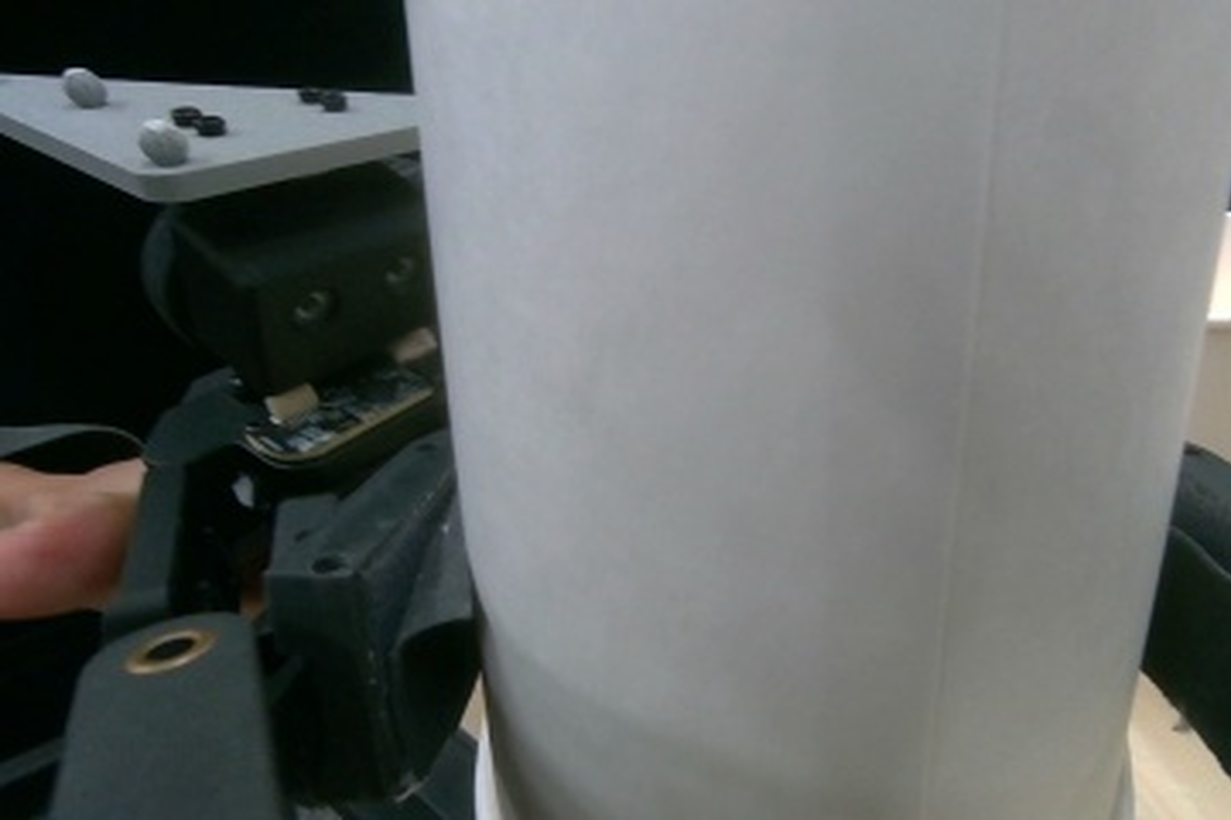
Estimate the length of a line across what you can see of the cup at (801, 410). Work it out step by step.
Actual size ≈ 6.1 cm
Edge pixels: (453, 410), (1184, 410)
Size in pixels = 1184 − 453 = 731 px
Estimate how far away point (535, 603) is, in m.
0.063
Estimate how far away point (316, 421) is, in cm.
14.5
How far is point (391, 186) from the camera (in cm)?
14.6
